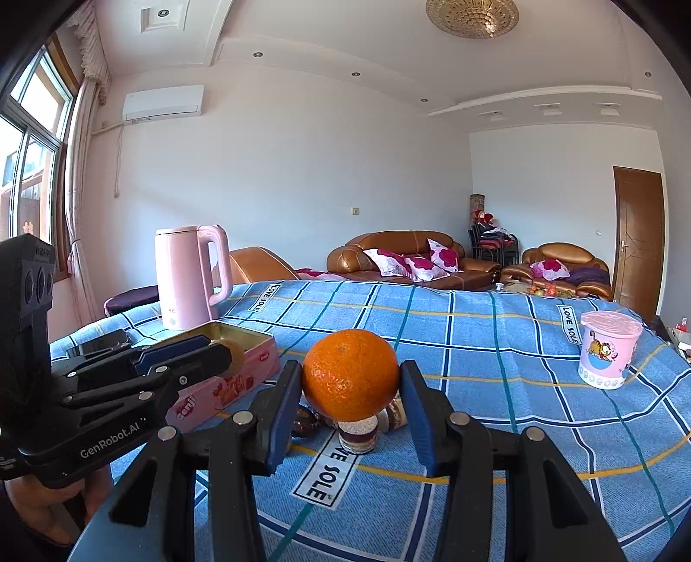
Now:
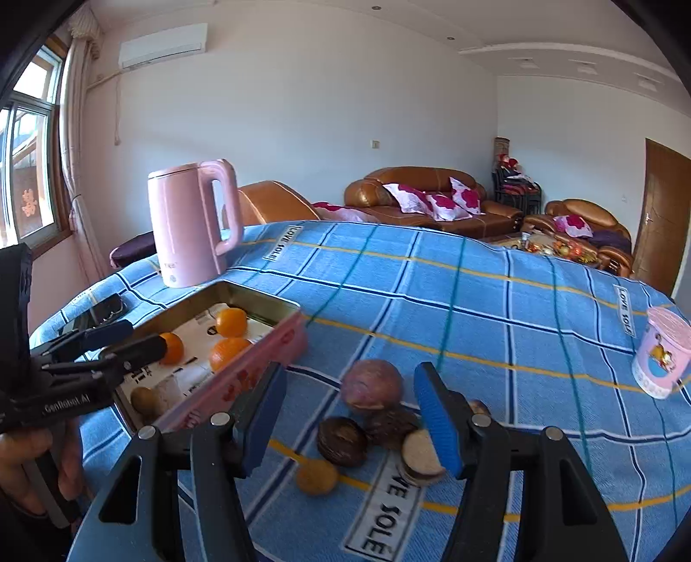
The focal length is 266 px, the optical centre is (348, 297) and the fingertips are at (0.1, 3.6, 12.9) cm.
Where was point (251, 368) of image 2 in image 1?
[235, 374]
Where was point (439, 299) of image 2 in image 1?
[388, 334]
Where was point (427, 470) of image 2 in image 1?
[363, 442]
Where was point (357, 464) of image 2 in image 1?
[308, 438]
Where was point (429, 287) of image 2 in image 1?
[380, 326]
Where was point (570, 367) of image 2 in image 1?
[504, 373]
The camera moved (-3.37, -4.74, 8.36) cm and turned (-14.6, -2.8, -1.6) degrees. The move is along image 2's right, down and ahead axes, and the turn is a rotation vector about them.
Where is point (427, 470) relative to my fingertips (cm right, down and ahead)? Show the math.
In image 1: (363, 442)
Lens distortion: too large to triangulate
Depth by eye ~ 12.9 cm
Right of the camera ~ 4.7 cm
Down from the camera ~ 10.3 cm
From the fingertips = (right, down, depth) - fingertips = (4.7, 10.3, 12.9) - (0.1, 3.6, 12.9) = (4.6, 6.7, 0.0) cm
Would closing now pinch that exact spot? no
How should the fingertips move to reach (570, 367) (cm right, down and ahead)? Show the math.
In image 1: (504, 373)
Lens distortion: too large to triangulate
Depth by eye ~ 20.9 cm
Right of the camera ~ 24.4 cm
Down from the camera ~ 7.7 cm
From the fingertips = (right, down, depth) - fingertips = (24.4, 7.7, 20.9) - (0.1, 3.6, 12.9) = (24.3, 4.1, 8.0) cm
Would closing now pinch that exact spot? no
